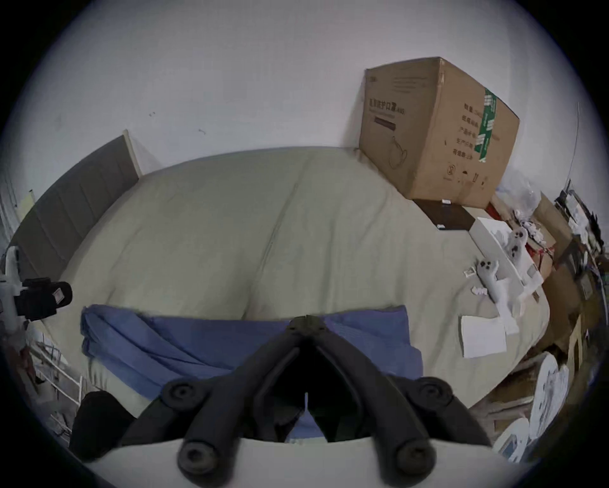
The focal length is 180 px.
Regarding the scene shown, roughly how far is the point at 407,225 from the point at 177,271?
561 mm

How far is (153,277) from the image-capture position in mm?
300

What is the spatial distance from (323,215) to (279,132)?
72.7 centimetres

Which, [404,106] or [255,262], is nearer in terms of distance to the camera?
[255,262]

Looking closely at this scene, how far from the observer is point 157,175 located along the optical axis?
2.553ft

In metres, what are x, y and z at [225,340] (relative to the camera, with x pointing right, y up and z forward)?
(-0.116, -0.140, 0.222)

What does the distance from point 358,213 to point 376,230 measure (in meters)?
0.072

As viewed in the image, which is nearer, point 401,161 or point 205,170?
point 401,161

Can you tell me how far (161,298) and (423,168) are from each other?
76.8 cm

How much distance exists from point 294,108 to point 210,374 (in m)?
1.089

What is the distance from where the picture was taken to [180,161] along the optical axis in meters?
0.912

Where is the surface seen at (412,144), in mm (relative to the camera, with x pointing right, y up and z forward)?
(355, 325, 462)

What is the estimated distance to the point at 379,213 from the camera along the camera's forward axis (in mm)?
461

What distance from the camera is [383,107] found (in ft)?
1.929

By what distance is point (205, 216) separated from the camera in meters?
0.449

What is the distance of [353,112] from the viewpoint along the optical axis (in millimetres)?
810

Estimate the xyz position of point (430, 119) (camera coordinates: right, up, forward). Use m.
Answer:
(0.362, 0.356, 0.347)

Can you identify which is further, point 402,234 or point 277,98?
point 277,98

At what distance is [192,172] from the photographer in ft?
2.359

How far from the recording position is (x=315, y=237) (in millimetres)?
390

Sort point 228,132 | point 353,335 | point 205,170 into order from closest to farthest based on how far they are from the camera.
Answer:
1. point 353,335
2. point 205,170
3. point 228,132

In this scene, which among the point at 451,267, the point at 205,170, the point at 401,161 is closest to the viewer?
the point at 451,267

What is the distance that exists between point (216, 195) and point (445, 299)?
0.671m
